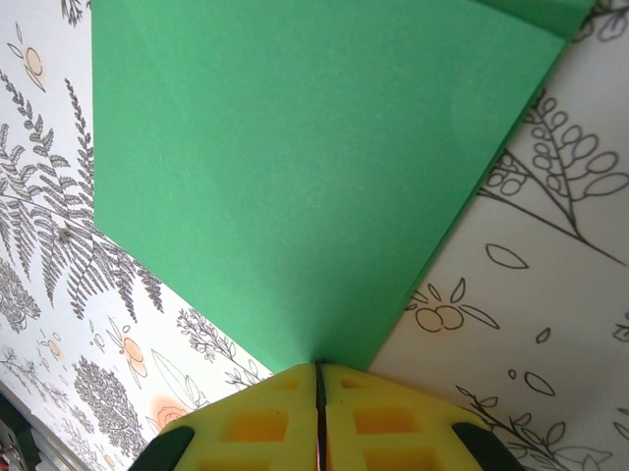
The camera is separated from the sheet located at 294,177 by 7.4 cm.
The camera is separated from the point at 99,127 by 10.4 cm.
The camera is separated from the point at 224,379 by 11.7 cm.
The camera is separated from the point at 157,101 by 8.7 cm.
